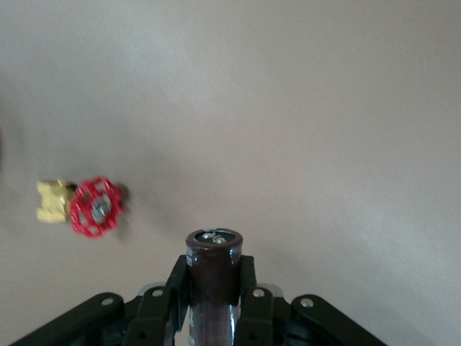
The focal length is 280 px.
**width of the red handwheel (cm)? Leave out the unit.**
4.0

**What is the Euclidean distance between the dark cylindrical electrolytic capacitor at <213, 249> and the red handwheel at <95, 208> (cm)? Leave out the unit.**
13.7

**What's the range from the camera to the red handwheel (cm)? Leave out the unit.**
22.7

